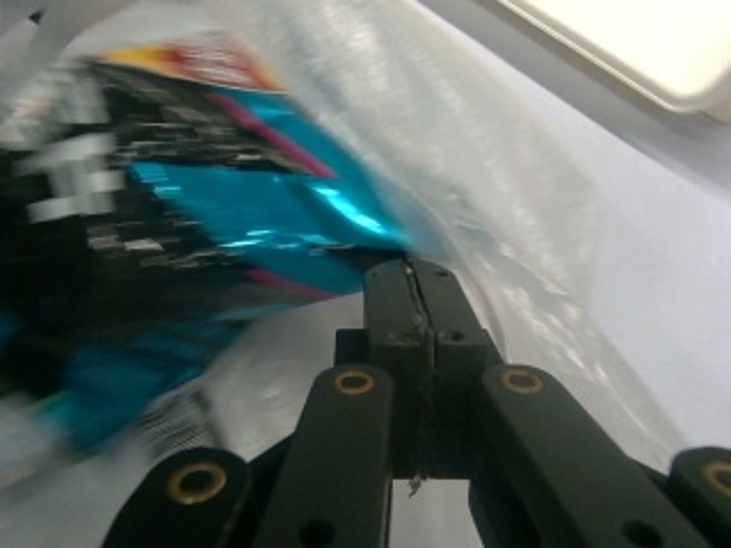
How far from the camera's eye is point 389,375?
74mm

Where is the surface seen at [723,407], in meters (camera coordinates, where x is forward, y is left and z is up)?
(0.177, -0.128, -0.048)

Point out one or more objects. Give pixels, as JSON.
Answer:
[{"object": "blue packet", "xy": [256, 195]}, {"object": "film", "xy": [517, 215]}]

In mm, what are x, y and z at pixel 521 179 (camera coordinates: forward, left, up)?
(214, -67, 41)

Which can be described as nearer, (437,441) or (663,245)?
(437,441)

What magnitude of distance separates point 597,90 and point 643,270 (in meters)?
0.090

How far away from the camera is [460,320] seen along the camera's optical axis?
0.088m

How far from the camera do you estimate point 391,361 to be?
81 millimetres

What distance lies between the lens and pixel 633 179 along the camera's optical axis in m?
0.212

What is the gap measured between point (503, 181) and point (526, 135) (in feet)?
0.090

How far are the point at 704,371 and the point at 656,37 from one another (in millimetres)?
163

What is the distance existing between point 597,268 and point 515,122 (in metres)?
0.076

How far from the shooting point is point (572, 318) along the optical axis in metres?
0.189

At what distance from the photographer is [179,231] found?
113 mm

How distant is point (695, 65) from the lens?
0.770 feet

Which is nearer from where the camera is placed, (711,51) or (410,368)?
(410,368)

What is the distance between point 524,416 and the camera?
64 mm

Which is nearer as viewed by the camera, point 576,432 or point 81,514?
point 576,432
